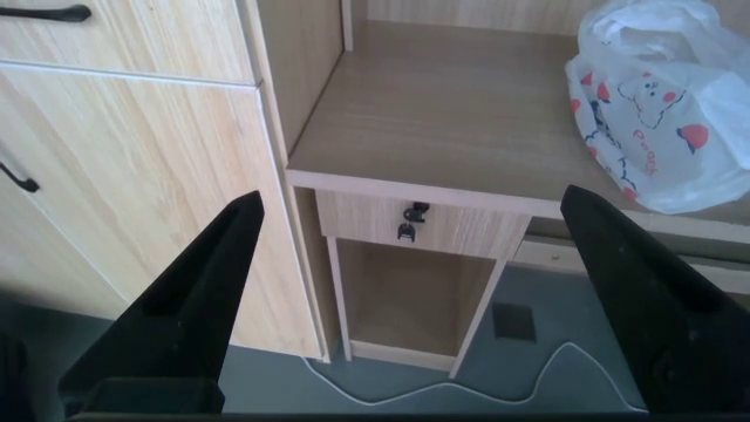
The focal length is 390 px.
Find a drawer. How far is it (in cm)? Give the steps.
Pixel: (459, 230)
Edge pixels: (319, 213), (505, 236)
Span in the image = √((505 - 319)² + (236 - 213)²) = 187 px
Real span ≈ 26.0 cm
Depth = focal length · real span / span in the image = 390 · 26.0 / 187 = 54.2 cm
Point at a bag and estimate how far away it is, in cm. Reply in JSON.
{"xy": [658, 72], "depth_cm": 40.6}
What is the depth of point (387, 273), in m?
1.03
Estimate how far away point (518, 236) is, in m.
0.52
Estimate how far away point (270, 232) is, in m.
0.58
